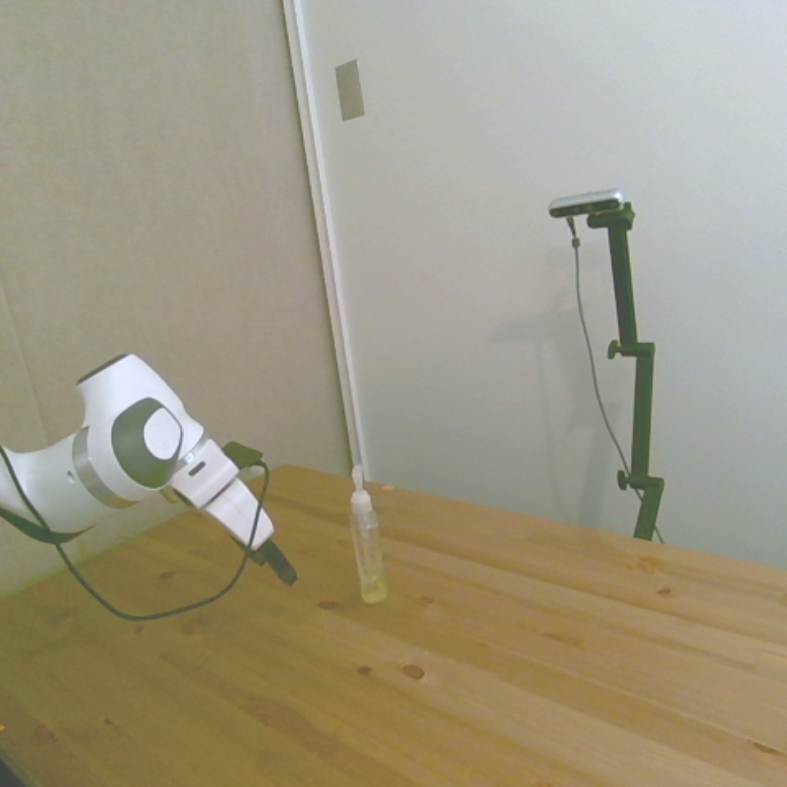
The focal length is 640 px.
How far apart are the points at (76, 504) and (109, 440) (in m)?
0.079
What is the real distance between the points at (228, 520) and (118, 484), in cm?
13.3
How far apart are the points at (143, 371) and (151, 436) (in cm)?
9.6
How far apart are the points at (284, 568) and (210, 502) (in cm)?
15.0
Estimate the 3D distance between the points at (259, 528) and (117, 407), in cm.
20.6
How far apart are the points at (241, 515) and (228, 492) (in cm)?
3.0
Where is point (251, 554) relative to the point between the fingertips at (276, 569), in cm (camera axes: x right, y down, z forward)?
-3.7, -1.4, 2.1
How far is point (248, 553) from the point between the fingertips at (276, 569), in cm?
4.8
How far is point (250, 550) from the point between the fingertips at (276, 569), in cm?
4.9
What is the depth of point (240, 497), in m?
0.725
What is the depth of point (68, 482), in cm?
63.7
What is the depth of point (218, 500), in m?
0.720
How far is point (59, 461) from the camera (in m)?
0.643
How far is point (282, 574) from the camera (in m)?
0.811
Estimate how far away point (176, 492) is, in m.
0.739
